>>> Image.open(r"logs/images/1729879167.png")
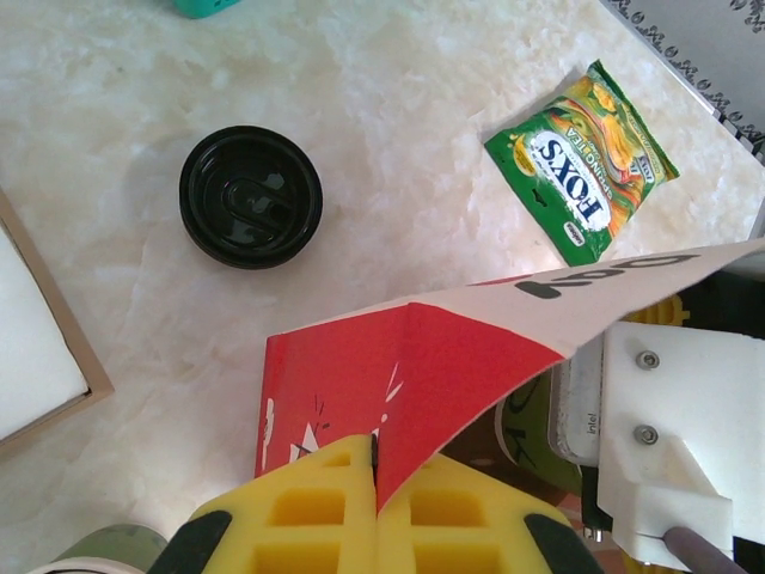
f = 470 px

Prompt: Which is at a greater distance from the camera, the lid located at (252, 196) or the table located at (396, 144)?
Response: The table

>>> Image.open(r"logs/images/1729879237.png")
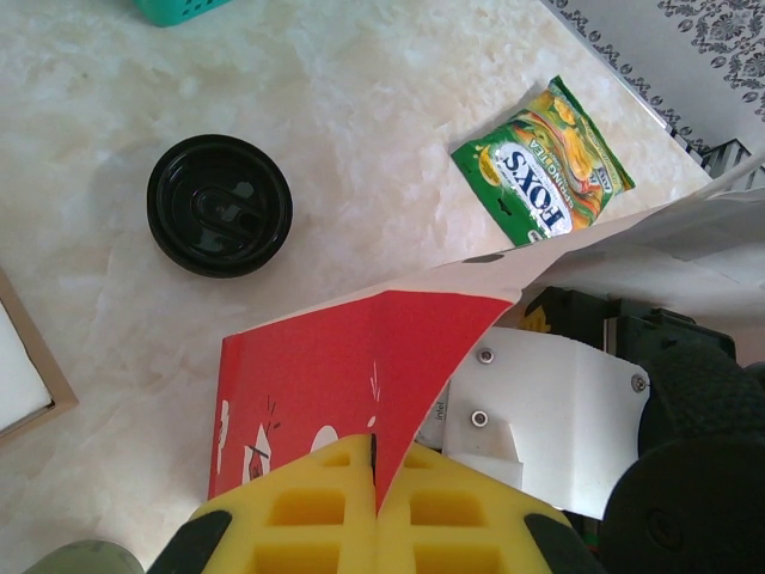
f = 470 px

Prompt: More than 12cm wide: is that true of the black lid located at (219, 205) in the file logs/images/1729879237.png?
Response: No

